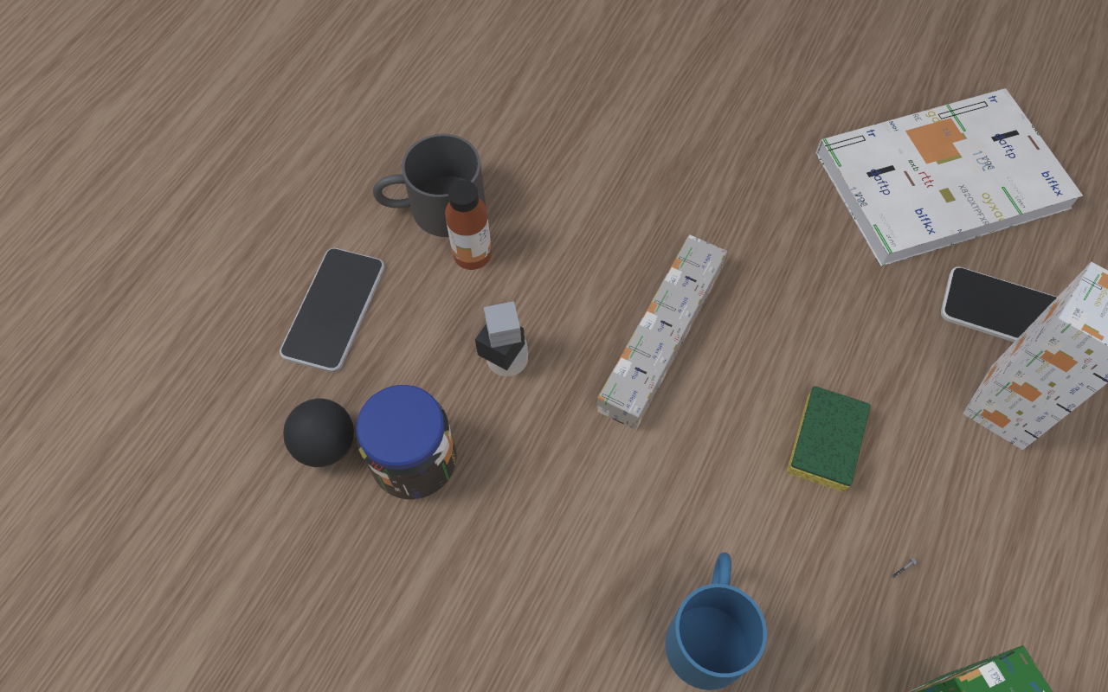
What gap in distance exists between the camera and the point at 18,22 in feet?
3.930

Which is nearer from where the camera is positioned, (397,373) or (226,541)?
(226,541)

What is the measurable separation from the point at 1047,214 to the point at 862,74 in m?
0.275

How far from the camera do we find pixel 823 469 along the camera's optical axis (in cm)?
89.3

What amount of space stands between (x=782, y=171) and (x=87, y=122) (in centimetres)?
83.1

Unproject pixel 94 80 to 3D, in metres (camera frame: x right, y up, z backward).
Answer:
(-0.569, 0.330, -1.153)

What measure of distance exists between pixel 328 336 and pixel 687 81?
21.17 inches

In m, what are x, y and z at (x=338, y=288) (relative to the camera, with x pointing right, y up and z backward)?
(-0.234, 0.062, -1.007)

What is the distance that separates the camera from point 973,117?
108.7 cm

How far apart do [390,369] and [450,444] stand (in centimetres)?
14.0

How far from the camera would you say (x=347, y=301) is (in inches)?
39.36

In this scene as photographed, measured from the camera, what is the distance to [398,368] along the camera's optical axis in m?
0.972

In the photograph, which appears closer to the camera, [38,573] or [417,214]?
[38,573]

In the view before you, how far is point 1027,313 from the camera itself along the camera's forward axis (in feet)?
3.242

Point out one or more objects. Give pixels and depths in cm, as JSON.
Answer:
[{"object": "sponge", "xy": [829, 438], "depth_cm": 90.7}, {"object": "box", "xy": [1048, 364], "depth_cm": 81.2}]

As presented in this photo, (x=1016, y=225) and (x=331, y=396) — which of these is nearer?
(x=331, y=396)

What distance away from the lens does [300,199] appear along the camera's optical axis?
3.512ft

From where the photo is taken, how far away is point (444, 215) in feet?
3.309
